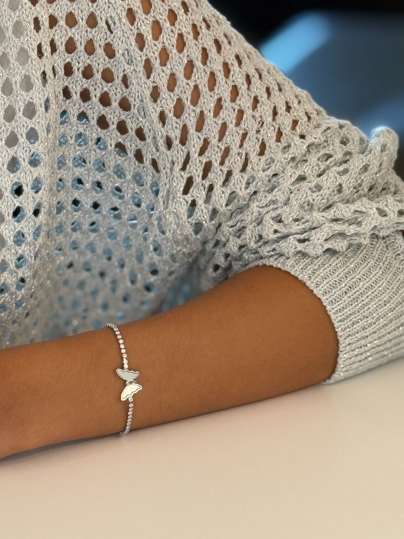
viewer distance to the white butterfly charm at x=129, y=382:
457 millimeters
